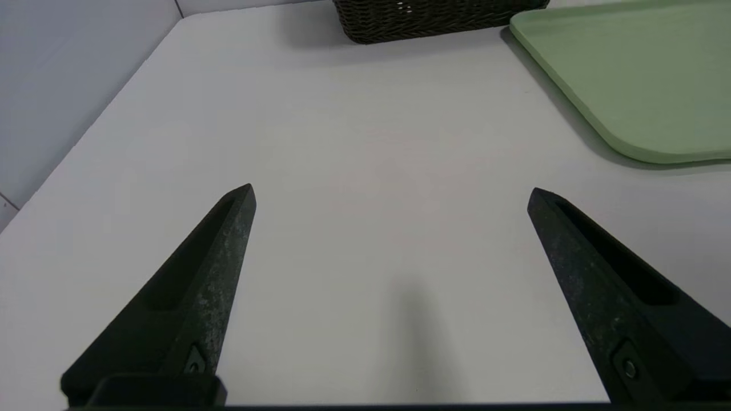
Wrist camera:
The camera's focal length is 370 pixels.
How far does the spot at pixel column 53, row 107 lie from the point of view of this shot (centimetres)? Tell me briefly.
I'd say 31.9 cm.
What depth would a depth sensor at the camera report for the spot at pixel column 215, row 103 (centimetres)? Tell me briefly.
I'd say 35.7 cm.
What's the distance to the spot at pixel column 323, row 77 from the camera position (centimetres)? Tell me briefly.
About 37.4 cm.
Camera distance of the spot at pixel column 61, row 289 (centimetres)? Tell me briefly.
Its depth is about 21.4 cm.
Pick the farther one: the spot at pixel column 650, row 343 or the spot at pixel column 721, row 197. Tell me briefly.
The spot at pixel column 721, row 197 is further.
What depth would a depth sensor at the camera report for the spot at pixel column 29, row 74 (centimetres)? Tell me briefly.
About 30.1 cm from the camera.
